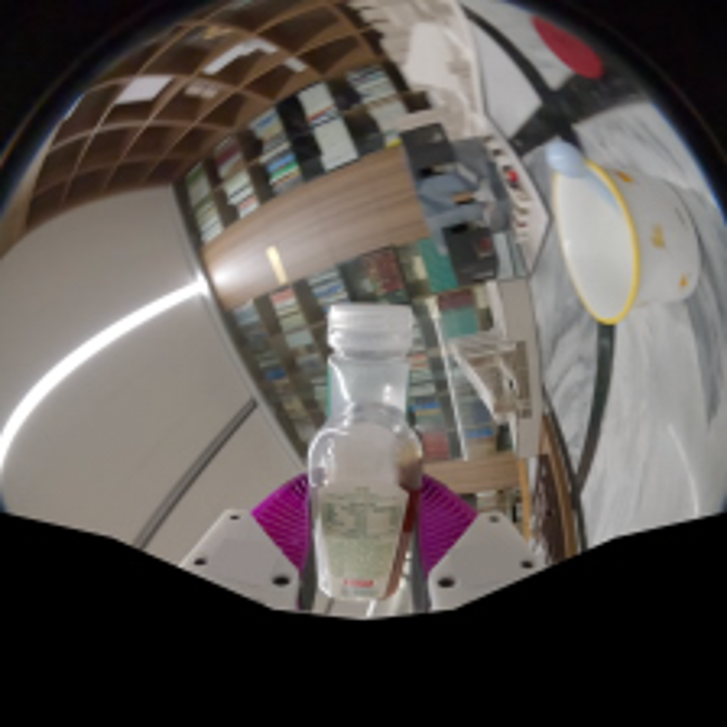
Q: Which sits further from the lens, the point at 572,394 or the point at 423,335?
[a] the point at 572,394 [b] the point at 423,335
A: [b] the point at 423,335
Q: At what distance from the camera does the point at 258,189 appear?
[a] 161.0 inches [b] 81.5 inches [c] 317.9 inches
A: [b] 81.5 inches
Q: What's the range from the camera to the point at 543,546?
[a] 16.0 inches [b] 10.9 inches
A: [a] 16.0 inches
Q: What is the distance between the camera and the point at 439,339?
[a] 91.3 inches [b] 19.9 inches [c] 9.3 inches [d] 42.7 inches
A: [a] 91.3 inches
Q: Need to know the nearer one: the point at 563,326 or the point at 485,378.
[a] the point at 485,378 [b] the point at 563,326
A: [b] the point at 563,326
